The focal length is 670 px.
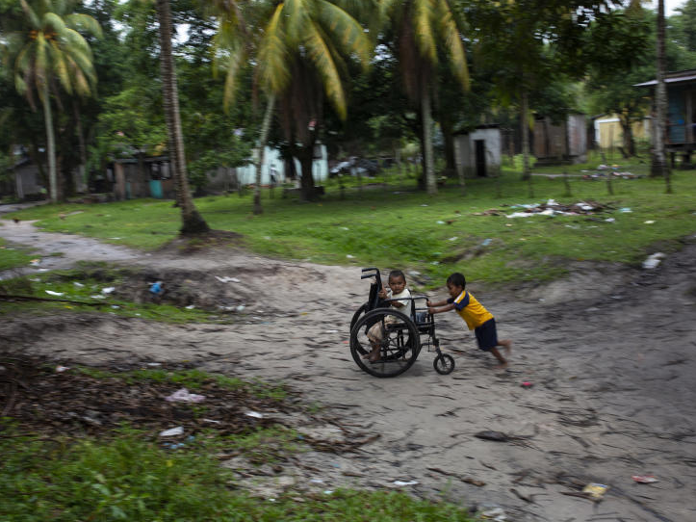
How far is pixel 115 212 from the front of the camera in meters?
27.3

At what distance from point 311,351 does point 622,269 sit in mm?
5860

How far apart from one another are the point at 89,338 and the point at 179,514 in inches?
170

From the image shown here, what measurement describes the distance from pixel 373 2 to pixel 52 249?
12.4 m

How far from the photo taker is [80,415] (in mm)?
5275

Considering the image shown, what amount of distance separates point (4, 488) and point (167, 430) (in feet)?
4.89

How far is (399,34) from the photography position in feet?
70.3

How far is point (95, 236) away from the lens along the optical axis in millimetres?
17280

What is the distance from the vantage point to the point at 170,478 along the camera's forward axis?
168 inches

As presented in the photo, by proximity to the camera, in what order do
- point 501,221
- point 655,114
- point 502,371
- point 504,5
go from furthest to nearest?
point 655,114
point 501,221
point 504,5
point 502,371

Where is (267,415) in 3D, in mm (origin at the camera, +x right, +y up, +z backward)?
(-708, -1353, -5918)

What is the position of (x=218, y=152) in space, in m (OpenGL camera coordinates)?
(-4.77, 3.98, -24.69)

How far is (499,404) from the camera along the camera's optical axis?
257 inches

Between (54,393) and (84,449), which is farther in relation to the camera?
(54,393)

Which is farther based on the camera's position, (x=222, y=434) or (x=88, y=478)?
(x=222, y=434)

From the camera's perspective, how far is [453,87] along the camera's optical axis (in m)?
23.7

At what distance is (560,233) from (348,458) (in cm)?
941

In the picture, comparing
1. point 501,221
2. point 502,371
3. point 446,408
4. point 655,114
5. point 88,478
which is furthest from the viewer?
point 655,114

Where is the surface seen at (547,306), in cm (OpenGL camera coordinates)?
(307, -70, -1036)

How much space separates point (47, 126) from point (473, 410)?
3222cm

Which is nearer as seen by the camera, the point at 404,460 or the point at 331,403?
the point at 404,460

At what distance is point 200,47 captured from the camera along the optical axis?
23915 mm

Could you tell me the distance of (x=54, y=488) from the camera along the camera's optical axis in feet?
12.8
